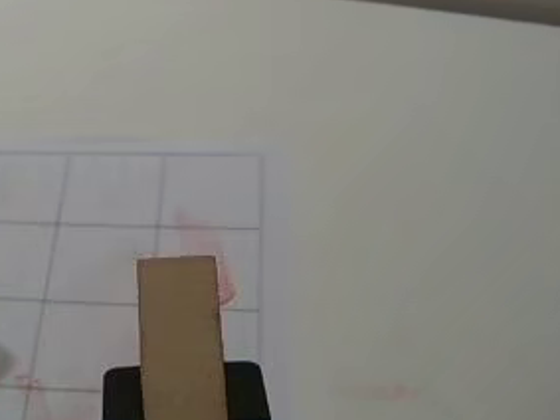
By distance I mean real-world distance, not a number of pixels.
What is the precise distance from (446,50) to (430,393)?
151 mm

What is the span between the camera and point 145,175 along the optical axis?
0.310 m

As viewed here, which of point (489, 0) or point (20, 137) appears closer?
point (20, 137)

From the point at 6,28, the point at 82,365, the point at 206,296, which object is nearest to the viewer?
the point at 206,296

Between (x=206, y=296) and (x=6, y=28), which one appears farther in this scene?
(x=6, y=28)

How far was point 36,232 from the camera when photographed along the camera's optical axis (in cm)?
29.7

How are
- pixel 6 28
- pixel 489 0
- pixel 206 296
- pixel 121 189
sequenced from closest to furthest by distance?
1. pixel 206 296
2. pixel 121 189
3. pixel 6 28
4. pixel 489 0

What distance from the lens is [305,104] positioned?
33.3cm

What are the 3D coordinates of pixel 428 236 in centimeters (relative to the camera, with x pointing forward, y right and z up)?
(31.0, 5.5, -1.0)

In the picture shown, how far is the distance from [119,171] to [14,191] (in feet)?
0.142

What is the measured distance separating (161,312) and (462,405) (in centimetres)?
14.6

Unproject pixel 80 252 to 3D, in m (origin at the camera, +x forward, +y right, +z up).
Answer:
(0.295, -0.077, -0.017)

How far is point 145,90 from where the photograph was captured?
0.330 m

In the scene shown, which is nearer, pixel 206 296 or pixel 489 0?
pixel 206 296

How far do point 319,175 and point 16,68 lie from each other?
0.461 ft

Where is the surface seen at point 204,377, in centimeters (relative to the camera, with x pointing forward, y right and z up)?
(16.9, -1.7, -3.6)

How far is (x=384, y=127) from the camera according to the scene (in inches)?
13.00

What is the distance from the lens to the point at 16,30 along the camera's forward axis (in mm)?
341

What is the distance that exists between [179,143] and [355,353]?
10.8 centimetres

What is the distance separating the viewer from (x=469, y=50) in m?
0.352

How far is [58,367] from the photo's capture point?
0.897 feet

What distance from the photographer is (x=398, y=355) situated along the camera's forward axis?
0.288 m

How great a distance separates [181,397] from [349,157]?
0.569 feet
